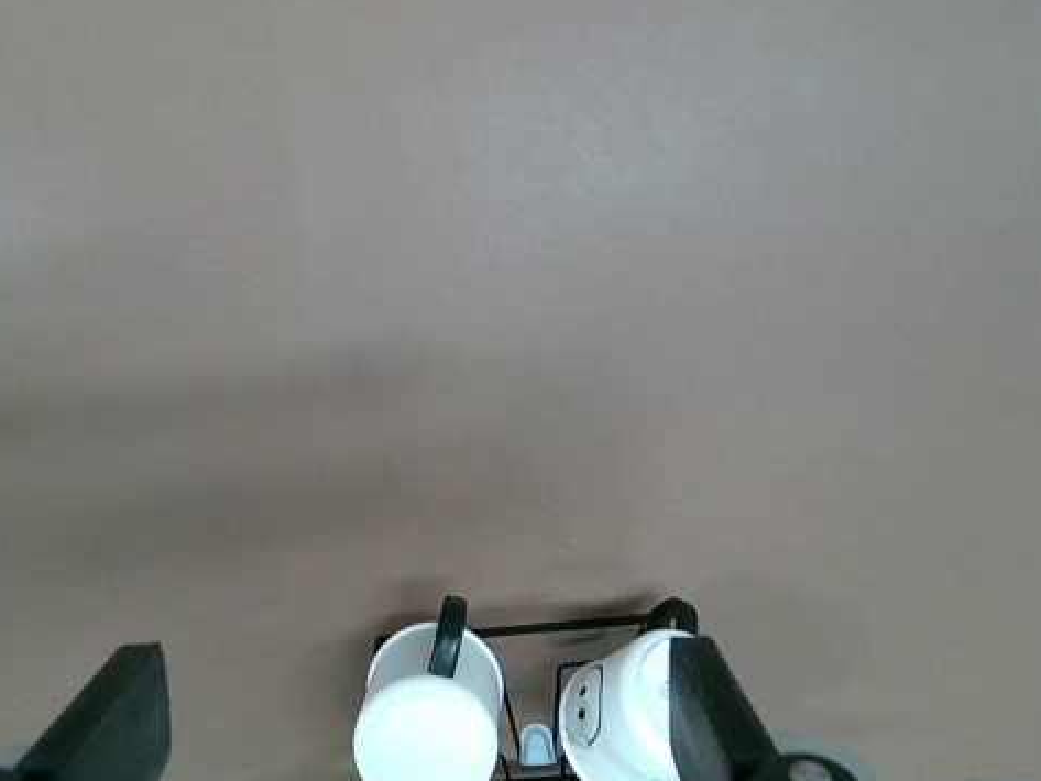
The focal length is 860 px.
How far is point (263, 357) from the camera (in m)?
0.626
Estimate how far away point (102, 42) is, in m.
0.596
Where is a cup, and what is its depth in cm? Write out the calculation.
Pixel: (423, 735)
Opposite edges: (363, 700), (499, 711)
Size in pixels = sqrt((499 - 363)^2 + (711 - 700)^2) = 136 px
Physical size ≈ 8.4 cm
Distance from the camera = focal length * physical size / size in pixels = 860 * 8.4 / 136 = 53.1 cm
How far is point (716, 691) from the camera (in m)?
0.126
